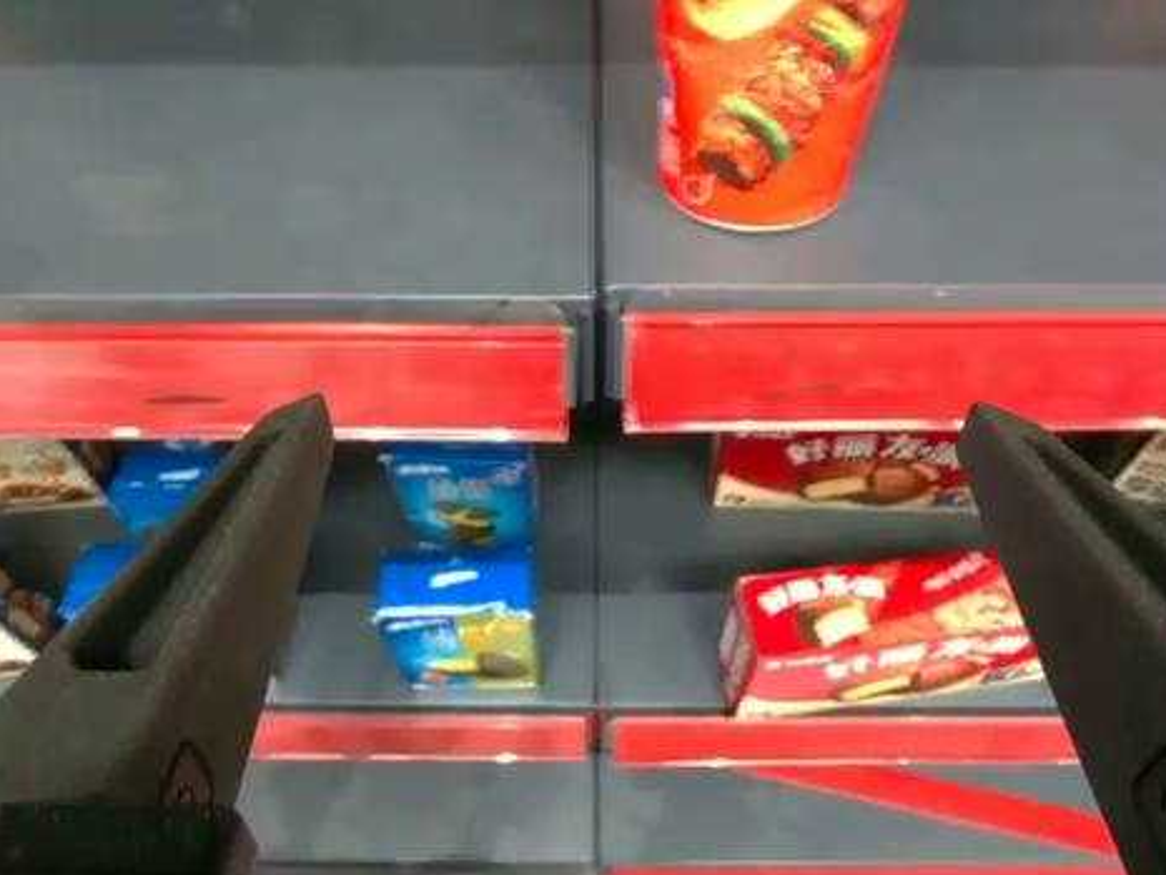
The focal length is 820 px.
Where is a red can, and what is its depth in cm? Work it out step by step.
Pixel: (771, 101)
Edge pixels: (663, 115), (868, 115)
Size in the image = 868 - 663 = 205 px
Physical size ≈ 5.8 cm
Distance from the camera = focal length × physical size / size in the image = 820 × 5.8 / 205 = 23.2 cm
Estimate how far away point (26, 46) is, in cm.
34.6
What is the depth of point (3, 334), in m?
0.257
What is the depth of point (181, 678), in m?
0.077
